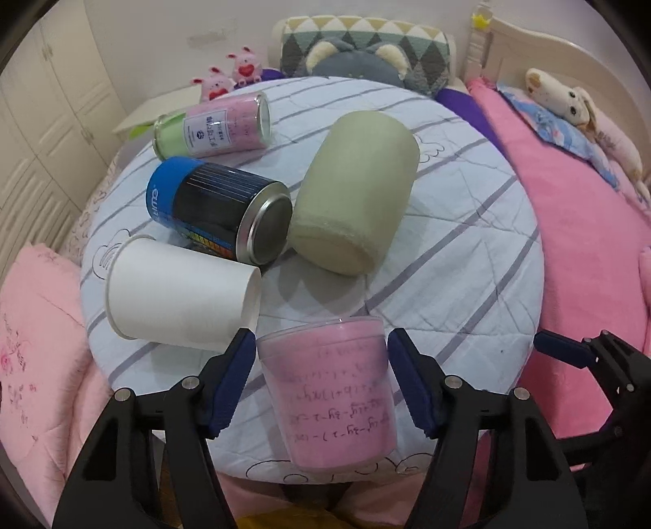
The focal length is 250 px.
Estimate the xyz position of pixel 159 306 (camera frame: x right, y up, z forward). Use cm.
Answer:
(-8.2, -2.0, 10.9)

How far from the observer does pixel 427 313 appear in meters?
0.156

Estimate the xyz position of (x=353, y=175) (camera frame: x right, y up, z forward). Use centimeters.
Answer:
(1.9, 5.3, 13.6)

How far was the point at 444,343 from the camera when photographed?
5.69 inches

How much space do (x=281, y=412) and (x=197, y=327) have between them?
0.188 feet

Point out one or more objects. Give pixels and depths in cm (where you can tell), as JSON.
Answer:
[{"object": "round striped cushion", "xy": [468, 261], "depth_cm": 17.2}, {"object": "blue-black metal can", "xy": [220, 212], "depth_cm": 13.8}, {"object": "pink-green can", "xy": [212, 126], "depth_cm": 20.9}, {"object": "olive cup", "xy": [354, 204], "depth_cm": 13.2}, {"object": "white paper cup", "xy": [183, 297], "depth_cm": 11.2}, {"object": "patterned pillow", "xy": [365, 42]}]

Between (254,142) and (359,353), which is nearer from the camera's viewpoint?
(359,353)

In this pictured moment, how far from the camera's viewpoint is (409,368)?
8.3 cm

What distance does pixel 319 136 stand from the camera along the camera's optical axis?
25.8 cm

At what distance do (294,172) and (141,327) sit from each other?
0.616 ft

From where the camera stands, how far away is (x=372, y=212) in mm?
135

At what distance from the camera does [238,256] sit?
0.143m

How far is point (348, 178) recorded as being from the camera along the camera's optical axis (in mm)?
136

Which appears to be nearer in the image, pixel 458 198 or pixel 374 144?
pixel 374 144

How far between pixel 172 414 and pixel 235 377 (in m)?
0.032

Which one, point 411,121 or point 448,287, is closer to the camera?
point 448,287

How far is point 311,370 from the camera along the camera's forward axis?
0.093 metres

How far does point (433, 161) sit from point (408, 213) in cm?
8.9
